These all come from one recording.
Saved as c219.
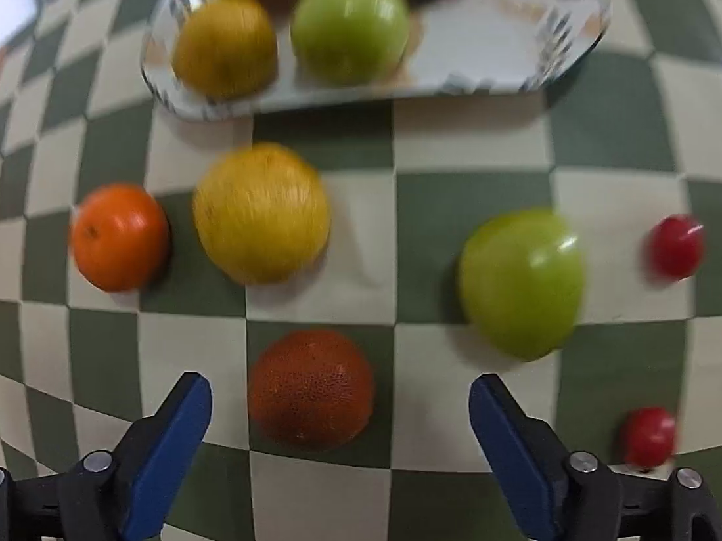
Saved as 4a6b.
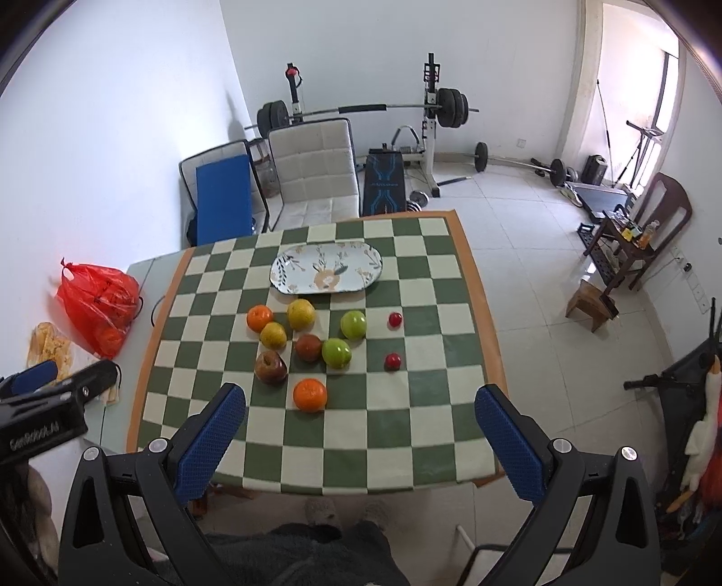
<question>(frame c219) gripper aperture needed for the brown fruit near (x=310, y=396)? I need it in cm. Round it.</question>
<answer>5 centimetres</answer>
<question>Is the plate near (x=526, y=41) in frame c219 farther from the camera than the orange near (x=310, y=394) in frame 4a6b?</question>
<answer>no</answer>
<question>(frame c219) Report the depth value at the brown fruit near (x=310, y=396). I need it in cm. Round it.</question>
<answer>15 centimetres</answer>
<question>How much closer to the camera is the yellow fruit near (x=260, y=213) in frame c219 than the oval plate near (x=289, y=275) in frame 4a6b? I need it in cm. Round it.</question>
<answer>52 centimetres</answer>
